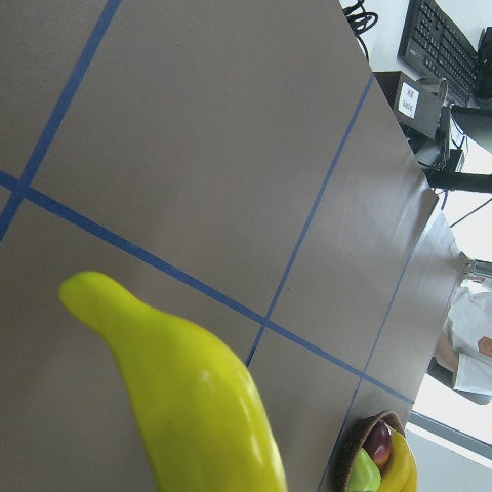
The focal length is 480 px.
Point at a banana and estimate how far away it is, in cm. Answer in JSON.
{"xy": [195, 399], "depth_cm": 10.6}
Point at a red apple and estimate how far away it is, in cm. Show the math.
Location: (377, 443)
Opposite edges: (371, 459), (389, 429)
Size in pixels = √((389 - 371)² + (459 - 429)²) = 35 px
Real size ≈ 6.8 cm
Distance = focal length × real size / size in pixels = 480 × 6.8 / 35 = 93.3 cm
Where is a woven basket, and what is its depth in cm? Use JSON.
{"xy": [355, 438], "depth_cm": 91.4}
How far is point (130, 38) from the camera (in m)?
0.398
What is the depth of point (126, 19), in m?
0.392
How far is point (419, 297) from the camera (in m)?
1.038
